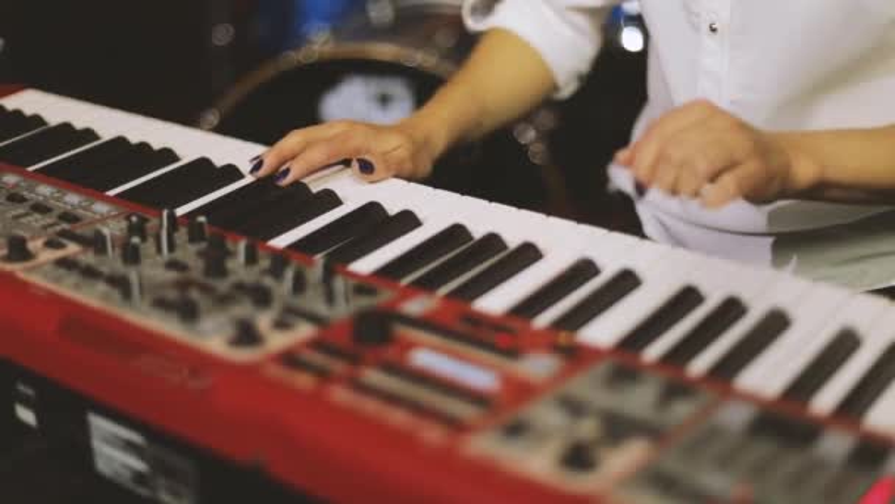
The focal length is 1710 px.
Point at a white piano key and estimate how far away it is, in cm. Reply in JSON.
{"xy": [807, 342], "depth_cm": 112.6}
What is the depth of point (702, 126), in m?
1.13
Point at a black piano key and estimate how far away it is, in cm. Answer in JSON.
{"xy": [181, 184], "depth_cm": 135.3}
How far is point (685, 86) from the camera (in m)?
1.50
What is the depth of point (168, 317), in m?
1.10
